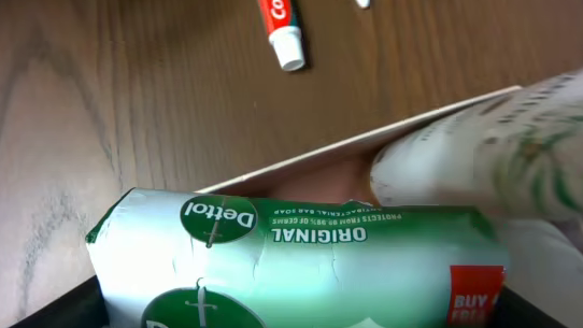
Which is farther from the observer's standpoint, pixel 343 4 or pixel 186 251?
pixel 343 4

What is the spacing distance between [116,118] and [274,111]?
103mm

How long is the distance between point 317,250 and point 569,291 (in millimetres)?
261

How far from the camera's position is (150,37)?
0.238m

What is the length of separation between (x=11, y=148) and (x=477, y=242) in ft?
0.862

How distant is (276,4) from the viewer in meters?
0.230

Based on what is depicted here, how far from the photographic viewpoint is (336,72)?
0.805ft

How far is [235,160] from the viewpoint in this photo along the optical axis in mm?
230

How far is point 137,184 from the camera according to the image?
0.223 meters

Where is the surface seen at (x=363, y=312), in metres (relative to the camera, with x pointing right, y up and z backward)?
(0.014, -0.029, -0.067)

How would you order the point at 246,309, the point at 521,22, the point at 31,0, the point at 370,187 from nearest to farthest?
the point at 246,309
the point at 370,187
the point at 31,0
the point at 521,22

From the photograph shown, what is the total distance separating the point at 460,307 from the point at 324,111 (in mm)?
183

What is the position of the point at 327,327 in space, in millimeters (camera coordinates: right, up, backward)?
(7, -32, -68)

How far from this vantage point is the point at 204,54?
0.239m

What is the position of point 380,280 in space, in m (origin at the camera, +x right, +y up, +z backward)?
(0.017, -0.023, -0.067)

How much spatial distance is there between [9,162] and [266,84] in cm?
16.9

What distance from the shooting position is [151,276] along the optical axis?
0.069 meters

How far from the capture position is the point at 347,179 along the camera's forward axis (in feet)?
0.766

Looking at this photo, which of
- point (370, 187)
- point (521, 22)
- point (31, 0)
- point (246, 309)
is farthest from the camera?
point (521, 22)

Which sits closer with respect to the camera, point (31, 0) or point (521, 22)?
point (31, 0)

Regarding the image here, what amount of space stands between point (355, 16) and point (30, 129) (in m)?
0.231

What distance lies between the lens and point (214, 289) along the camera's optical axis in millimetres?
67
